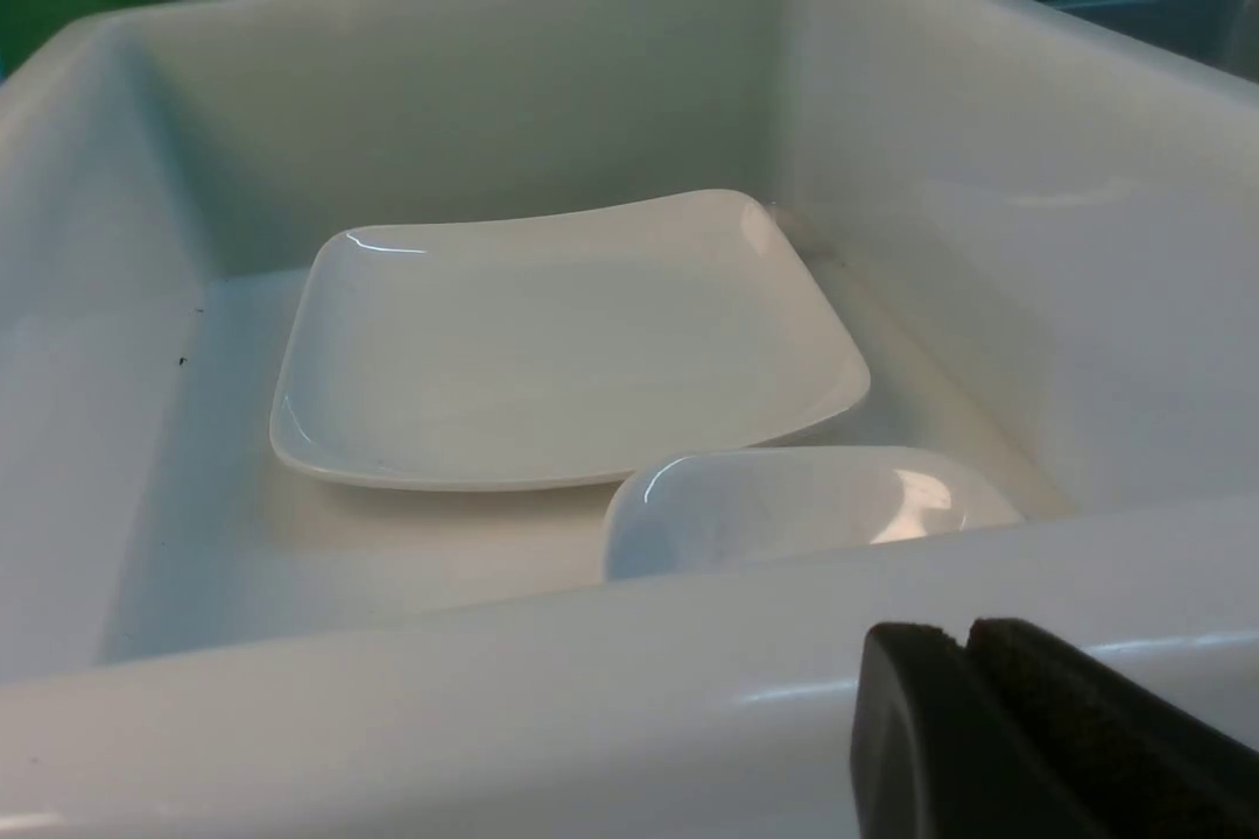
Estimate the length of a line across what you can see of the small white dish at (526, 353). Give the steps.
True size ≈ 26.1 cm
Opposite edges: (280, 377), (836, 316)
Apparent size = sqrt((836 - 280)^2 + (377 - 316)^2) = 559 px
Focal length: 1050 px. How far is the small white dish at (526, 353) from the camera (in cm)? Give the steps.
Depth = focal length * true size / apparent size = 1050 * 26.1 / 559 = 49.0 cm
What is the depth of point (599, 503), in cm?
40.5
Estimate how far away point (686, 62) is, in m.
0.56
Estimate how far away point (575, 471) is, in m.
0.42
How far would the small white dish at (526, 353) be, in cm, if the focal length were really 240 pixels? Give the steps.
Depth = focal length * true size / apparent size = 240 * 26.1 / 559 = 11.2 cm
